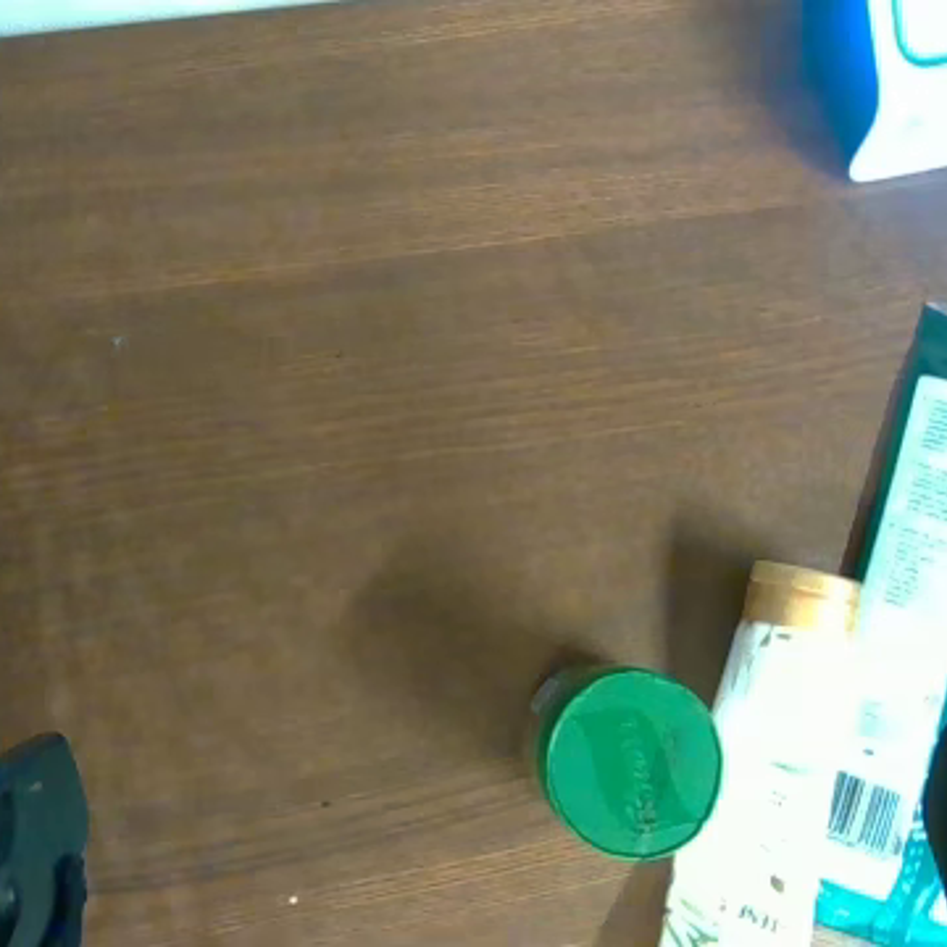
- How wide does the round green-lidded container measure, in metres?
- 0.068m.
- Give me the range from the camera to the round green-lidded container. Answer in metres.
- 0.308m.
